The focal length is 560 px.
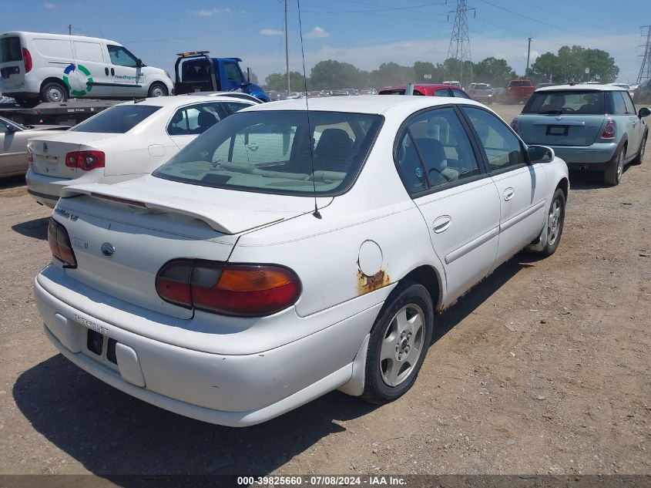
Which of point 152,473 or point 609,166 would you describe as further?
point 609,166

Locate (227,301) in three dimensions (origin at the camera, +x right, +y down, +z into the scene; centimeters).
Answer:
(-40, 24, 228)

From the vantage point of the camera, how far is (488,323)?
424cm

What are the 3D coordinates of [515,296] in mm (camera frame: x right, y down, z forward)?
(1628, 448, 4750)

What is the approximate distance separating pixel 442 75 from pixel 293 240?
79880 millimetres

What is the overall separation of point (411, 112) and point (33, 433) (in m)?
2.80

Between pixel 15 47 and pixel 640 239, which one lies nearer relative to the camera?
pixel 640 239

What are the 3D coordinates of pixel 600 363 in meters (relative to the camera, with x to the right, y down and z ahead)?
(1.78, 0.77, 3.60)

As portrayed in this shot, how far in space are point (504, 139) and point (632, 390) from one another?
2144 millimetres

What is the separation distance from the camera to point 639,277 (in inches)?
202

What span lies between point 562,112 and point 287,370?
8.53m

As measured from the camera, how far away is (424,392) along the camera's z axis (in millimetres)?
3293

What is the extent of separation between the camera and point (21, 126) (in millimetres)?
9789

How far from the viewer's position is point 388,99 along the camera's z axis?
12.4 feet

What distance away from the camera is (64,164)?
632 centimetres

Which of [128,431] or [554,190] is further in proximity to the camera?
[554,190]

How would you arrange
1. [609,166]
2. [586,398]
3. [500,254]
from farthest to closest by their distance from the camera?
[609,166] → [500,254] → [586,398]

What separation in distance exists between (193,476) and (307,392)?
704 millimetres

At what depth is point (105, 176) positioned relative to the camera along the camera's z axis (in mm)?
6332

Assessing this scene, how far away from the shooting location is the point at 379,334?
2832mm

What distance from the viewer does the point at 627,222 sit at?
7.10m

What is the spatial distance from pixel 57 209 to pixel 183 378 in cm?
136

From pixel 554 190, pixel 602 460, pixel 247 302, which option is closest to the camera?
pixel 247 302
